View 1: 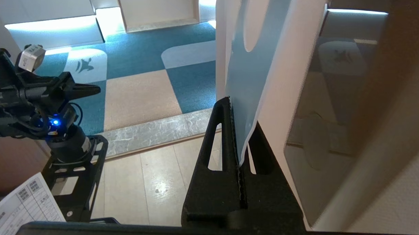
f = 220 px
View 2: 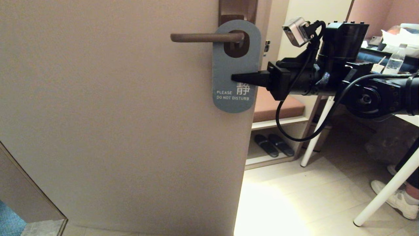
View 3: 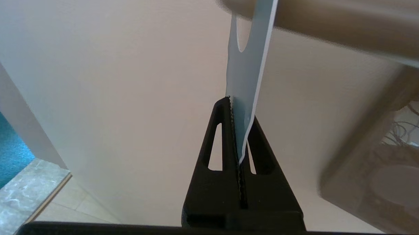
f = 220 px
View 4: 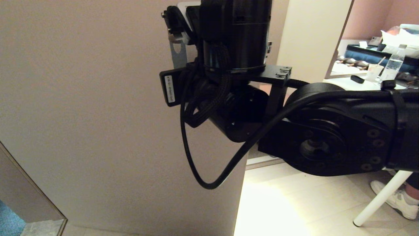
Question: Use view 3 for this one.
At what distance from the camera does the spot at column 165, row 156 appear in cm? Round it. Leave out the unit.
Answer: 35

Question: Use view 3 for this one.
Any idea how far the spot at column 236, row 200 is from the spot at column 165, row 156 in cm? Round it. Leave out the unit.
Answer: 29

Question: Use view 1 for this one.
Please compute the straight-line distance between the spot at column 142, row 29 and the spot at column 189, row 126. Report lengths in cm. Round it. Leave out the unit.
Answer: 205

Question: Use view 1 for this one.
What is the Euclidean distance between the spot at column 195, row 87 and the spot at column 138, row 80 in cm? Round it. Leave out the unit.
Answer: 54

